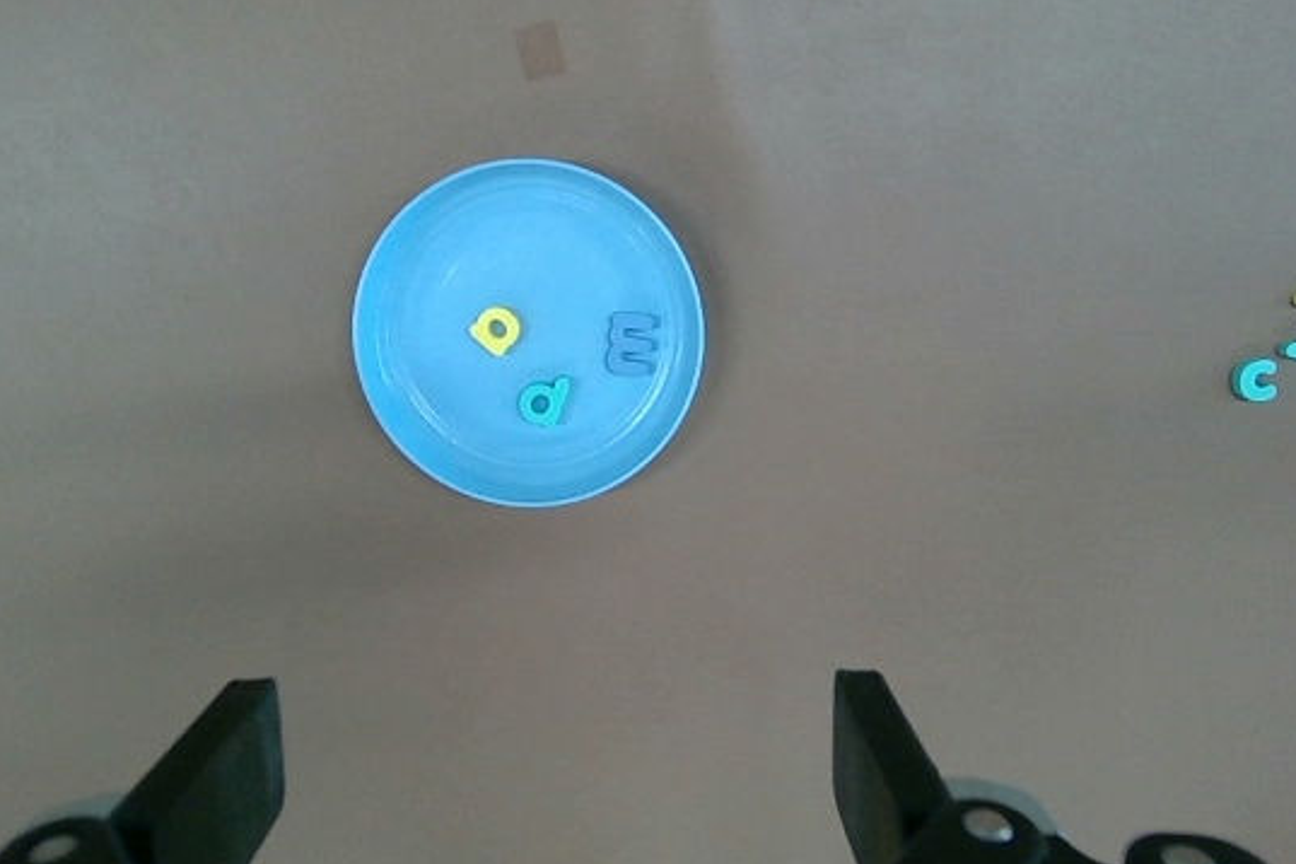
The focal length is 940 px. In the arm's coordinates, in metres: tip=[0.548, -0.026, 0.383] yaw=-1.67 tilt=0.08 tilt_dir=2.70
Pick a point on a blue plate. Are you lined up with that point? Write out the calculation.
Blue plate: pixel (529, 314)
Going straight down, the gripper lands at: (620, 336)
Error right in the image ≈ -0.052 m
Error up in the image ≈ 0.014 m
Image right, in the arm's axes = (cos(yaw), sin(yaw)) = (cos(-1.67), sin(-1.67)) = (-0.099, -0.995)
Image up, in the arm's axes = (-sin(yaw), cos(yaw)) = (0.995, -0.099)
Move = error right * image right + error up * image up = -0.052 * (-0.099, -0.995) + 0.014 * (0.995, -0.099) = (0.019, 0.050) m
New position = tip + move = (0.548, -0.026) + (0.019, 0.050) = (0.567, 0.024) m
Distance to move = sqrt(0.019^2 + 0.050^2) = 0.053 m
Lined up (within 0.02 m)? 0.053 >= 0.02, so no
